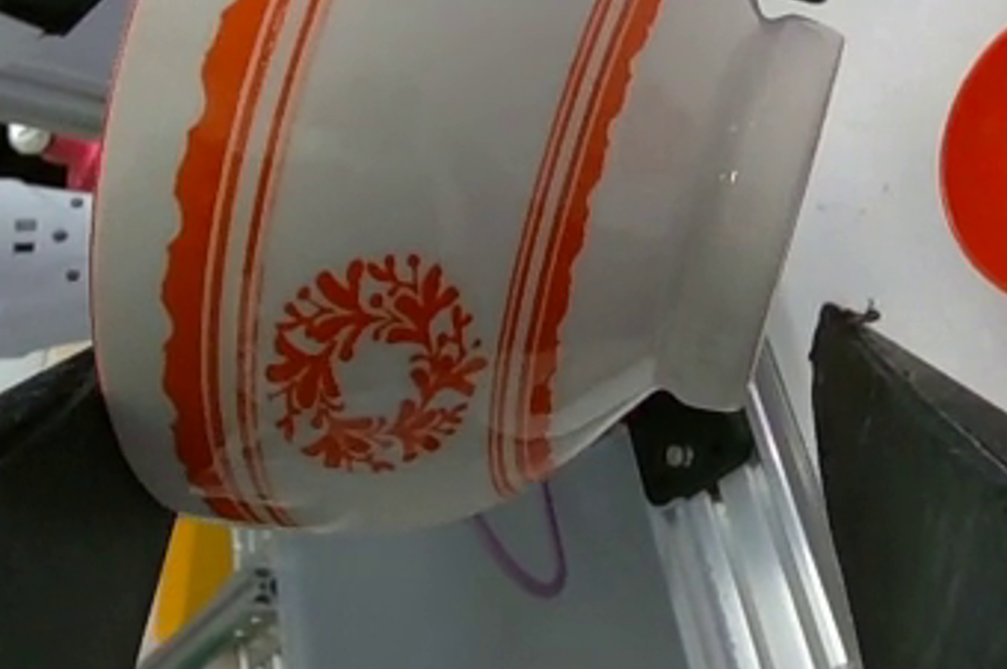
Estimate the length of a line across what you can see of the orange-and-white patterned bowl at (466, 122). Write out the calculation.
Actual size ≈ 7.1 cm
Opposite edges: (129, 36), (795, 217)
Size in pixels = √((795 − 129)² + (217 − 36)²) = 690 px
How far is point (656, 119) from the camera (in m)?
0.12
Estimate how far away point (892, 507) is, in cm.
11.2
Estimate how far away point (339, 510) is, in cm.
12.7
